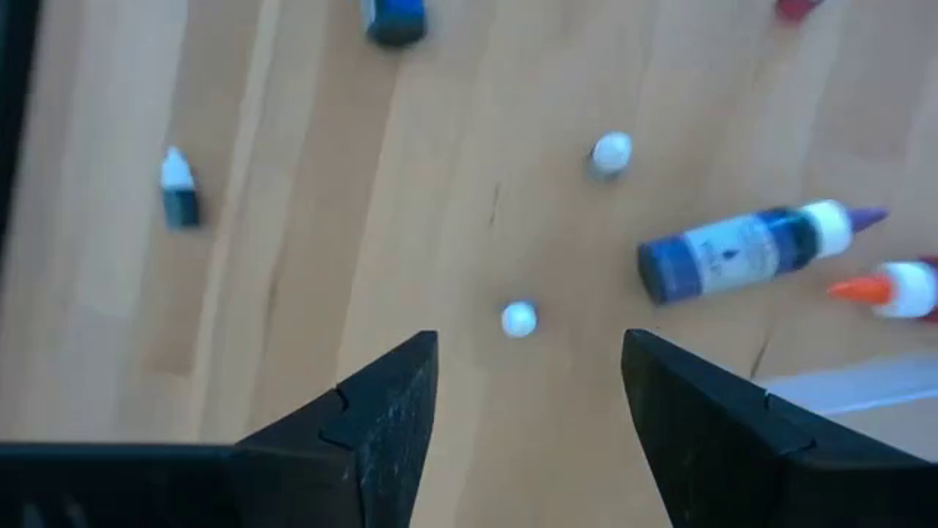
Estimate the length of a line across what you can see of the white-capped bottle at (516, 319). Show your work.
Physical size ~ 1.9 cm
Edge pixels: (502, 322), (536, 317)
Size in pixels = sqrt((536 - 502)**2 + (322 - 317)**2) = 34 px
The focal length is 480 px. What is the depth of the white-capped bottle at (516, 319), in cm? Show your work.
Depth = focal length * physical size / size in pixels = 480 * 1.9 / 34 = 26.8 cm
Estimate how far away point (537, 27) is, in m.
0.271
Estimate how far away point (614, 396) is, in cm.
27.6
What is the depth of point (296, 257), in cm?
29.3
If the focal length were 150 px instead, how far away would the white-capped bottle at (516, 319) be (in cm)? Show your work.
Depth = focal length * physical size / size in pixels = 150 * 1.9 / 34 = 8.4 cm
